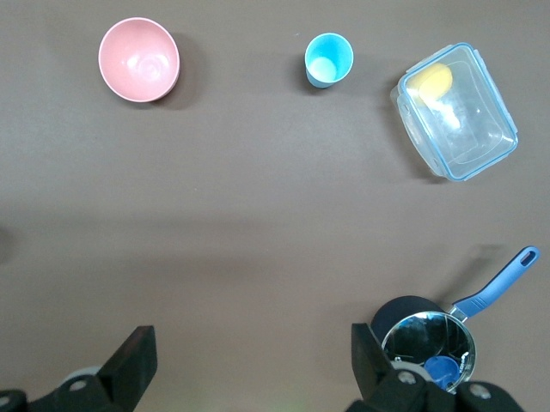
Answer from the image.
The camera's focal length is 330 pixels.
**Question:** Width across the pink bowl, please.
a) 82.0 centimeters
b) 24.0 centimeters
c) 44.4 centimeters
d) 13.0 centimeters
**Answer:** d

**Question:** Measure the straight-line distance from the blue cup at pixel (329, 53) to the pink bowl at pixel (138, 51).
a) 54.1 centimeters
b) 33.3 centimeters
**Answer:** b

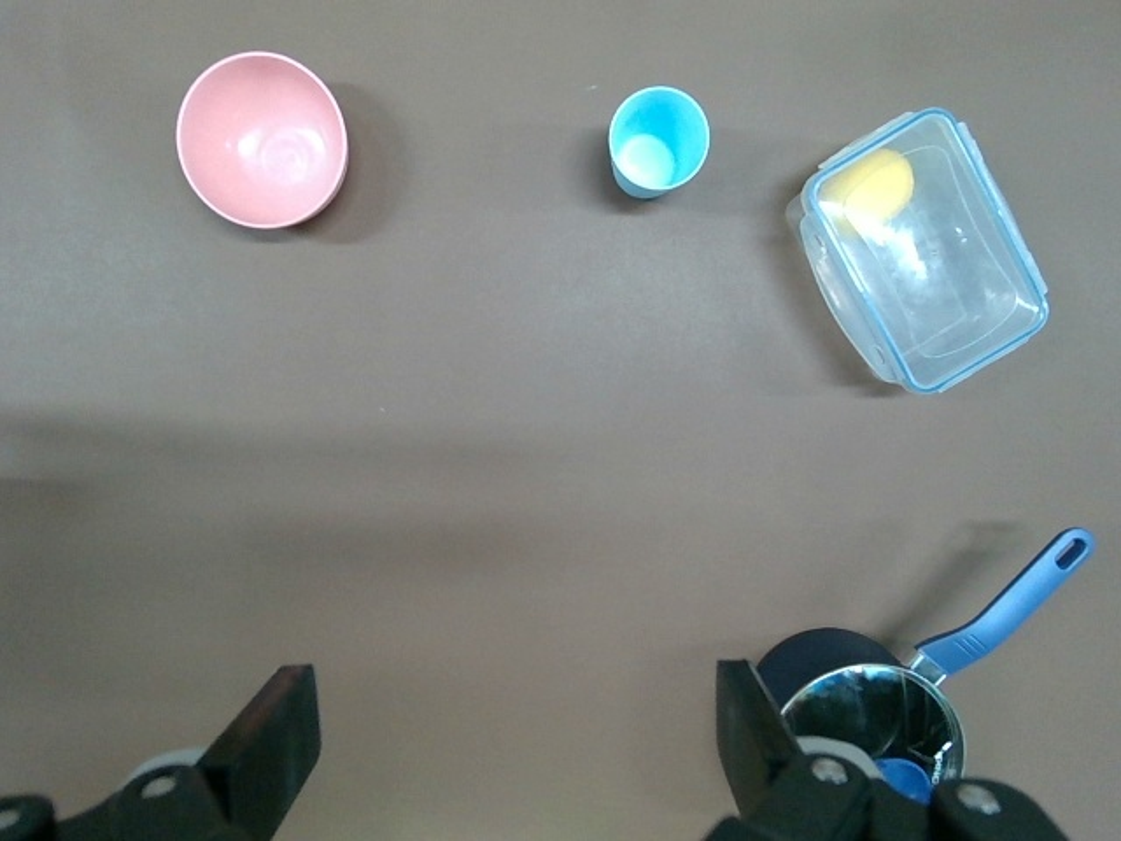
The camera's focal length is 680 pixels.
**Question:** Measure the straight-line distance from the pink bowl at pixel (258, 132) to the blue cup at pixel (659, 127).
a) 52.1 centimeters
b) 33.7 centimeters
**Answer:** b

